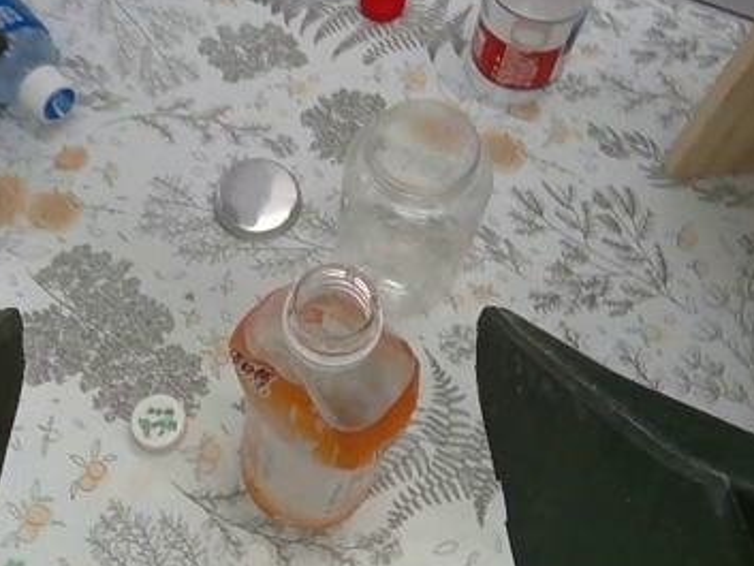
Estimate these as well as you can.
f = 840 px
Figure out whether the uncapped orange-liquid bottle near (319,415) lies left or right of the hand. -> Should be right.
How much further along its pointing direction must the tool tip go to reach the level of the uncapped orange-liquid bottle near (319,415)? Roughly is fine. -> That'd be 5 centimetres.
